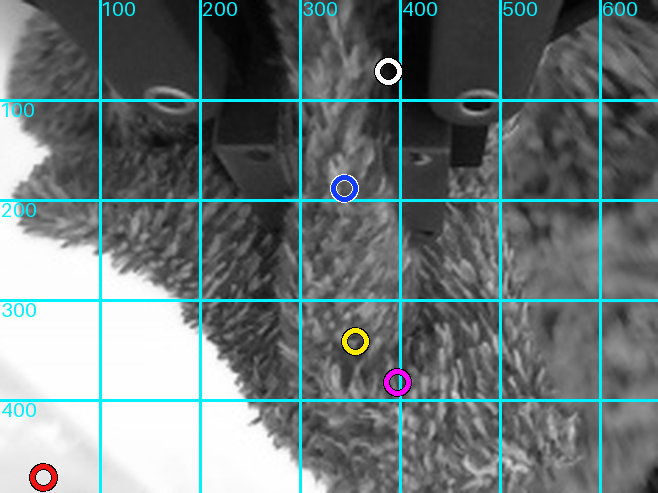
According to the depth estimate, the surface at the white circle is 0.08m from the camera.
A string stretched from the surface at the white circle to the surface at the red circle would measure 0.25m.
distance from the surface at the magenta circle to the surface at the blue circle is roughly 0.04m
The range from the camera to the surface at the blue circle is 0.08m.
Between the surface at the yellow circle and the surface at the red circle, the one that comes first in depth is the surface at the yellow circle.
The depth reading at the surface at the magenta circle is 0.10m.
